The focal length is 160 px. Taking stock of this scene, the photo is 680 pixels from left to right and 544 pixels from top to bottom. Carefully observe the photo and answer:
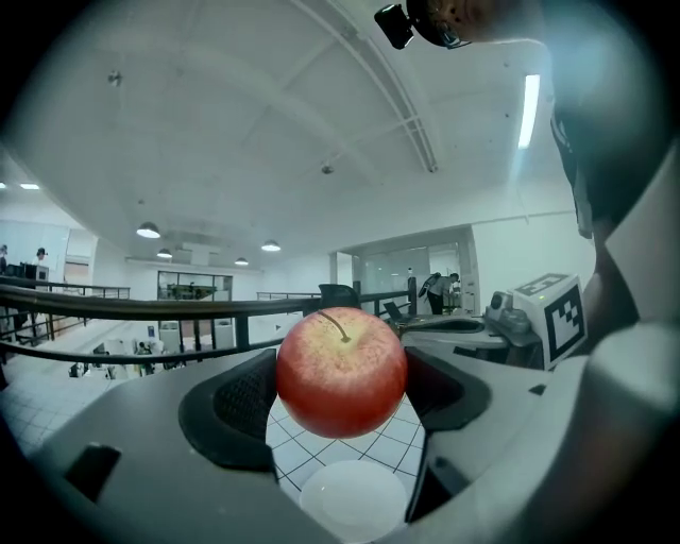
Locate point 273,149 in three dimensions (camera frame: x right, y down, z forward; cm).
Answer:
(-119.5, -215.8, 230.4)

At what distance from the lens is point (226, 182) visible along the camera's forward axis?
281.1 centimetres

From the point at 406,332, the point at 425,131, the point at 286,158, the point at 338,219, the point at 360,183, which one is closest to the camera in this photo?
the point at 406,332

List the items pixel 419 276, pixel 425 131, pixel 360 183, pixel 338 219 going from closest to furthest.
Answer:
1. pixel 425 131
2. pixel 360 183
3. pixel 338 219
4. pixel 419 276

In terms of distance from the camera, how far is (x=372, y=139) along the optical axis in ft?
7.389

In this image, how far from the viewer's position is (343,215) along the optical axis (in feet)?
12.740

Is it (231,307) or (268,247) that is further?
(268,247)

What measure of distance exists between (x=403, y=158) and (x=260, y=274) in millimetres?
6109

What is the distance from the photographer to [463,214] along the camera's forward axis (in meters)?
2.416

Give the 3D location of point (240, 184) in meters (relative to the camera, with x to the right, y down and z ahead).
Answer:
(-2.242, -1.943, 2.974)

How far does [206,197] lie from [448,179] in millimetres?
5426

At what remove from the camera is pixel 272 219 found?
4509 mm

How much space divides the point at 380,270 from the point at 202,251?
5992 millimetres

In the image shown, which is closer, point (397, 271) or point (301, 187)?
point (301, 187)

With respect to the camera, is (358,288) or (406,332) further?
(358,288)

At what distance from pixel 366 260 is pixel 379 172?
2989mm

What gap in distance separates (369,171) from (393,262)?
291.0 cm

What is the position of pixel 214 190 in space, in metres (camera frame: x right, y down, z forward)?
(-2.968, -1.887, 2.931)

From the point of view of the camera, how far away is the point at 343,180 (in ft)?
10.818

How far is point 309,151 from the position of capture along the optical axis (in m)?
2.463

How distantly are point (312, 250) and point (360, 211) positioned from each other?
5.557 ft

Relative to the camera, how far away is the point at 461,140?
1.924 meters

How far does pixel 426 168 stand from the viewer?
2.642 m
